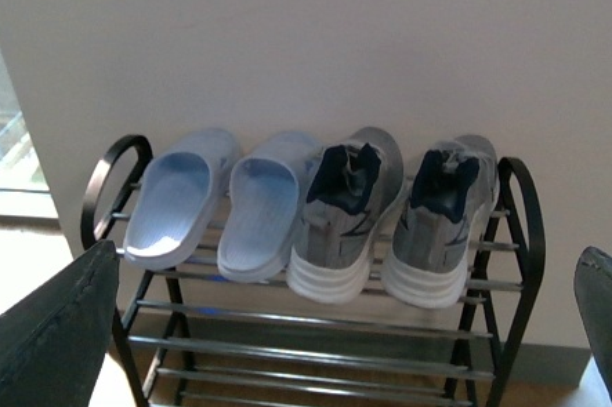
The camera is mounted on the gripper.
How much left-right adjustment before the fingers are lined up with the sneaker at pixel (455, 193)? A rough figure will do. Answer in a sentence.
I'd say 12 centimetres to the right.
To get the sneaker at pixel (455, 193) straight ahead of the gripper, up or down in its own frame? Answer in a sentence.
You'd move down.
